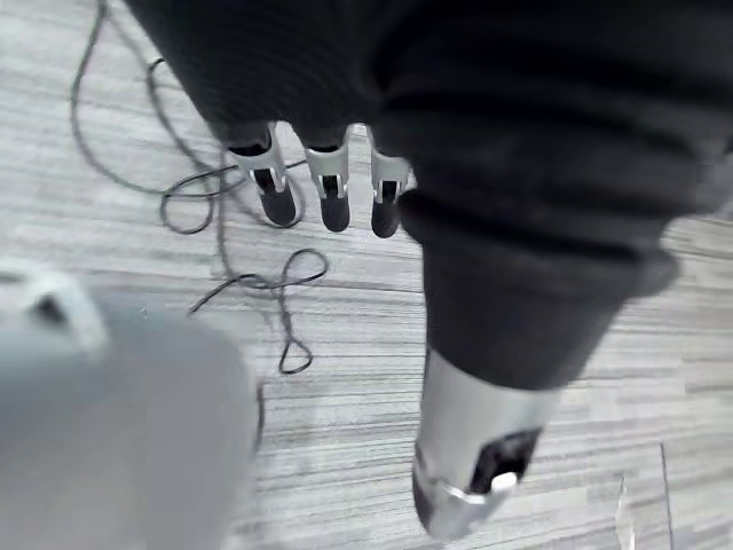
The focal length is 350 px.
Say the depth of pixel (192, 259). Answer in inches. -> about 20.6 in
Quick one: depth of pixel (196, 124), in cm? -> about 55.8 cm
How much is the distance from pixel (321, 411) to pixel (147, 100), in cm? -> about 55.9 cm
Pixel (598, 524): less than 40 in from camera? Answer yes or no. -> yes
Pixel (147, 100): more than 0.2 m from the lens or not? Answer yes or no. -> yes
